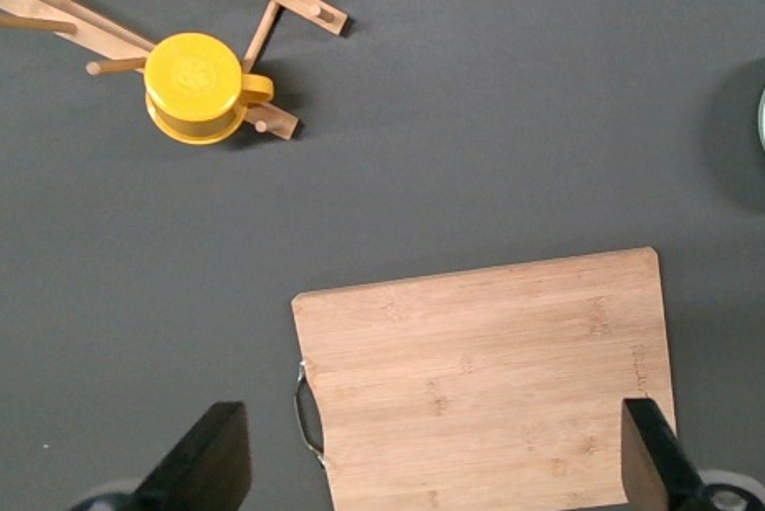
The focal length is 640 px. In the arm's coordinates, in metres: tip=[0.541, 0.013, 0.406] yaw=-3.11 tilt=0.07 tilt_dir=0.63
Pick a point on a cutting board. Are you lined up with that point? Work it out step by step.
Cutting board: at (470, 389)
Spot straight below the gripper: (493, 209)
Offset right in the picture ≈ -0.024 m
Offset up in the picture ≈ -0.166 m
Picture right, in the arm's axes = (cos(yaw), sin(yaw)) = (cos(-3.11), sin(-3.11)) = (-1.000, -0.032)
Picture up, in the arm's axes = (-sin(yaw), cos(yaw)) = (0.032, -1.000)
Move = offset right · picture right + offset up · picture up = -0.024 · (-1.000, -0.032) + (-0.166) · (0.032, -1.000) = (0.019, 0.167) m
New position = tip + move = (0.541, 0.013) + (0.019, 0.167) = (0.560, 0.180) m
Distance to move = √(0.019² + 0.167²) = 0.168 m
Lined up (within 0.02 m)? 0.168 ≥ 0.02, so no
